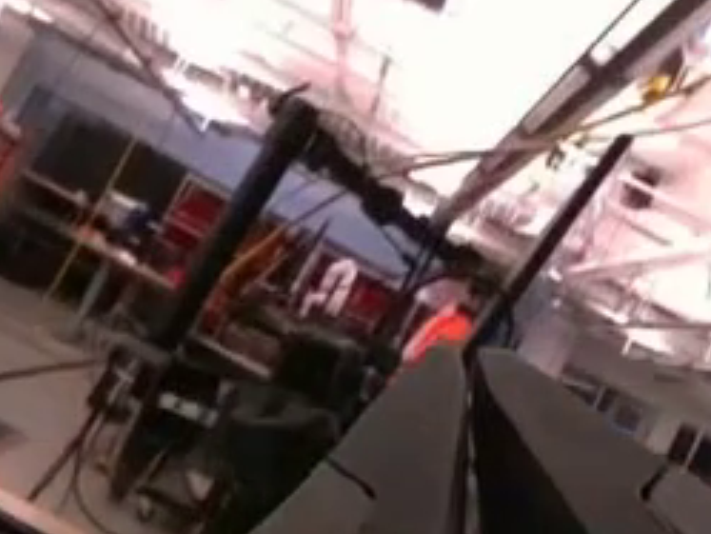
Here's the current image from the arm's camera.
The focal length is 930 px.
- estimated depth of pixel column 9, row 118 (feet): 15.2
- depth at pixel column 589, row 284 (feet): 13.4
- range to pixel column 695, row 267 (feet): 13.2
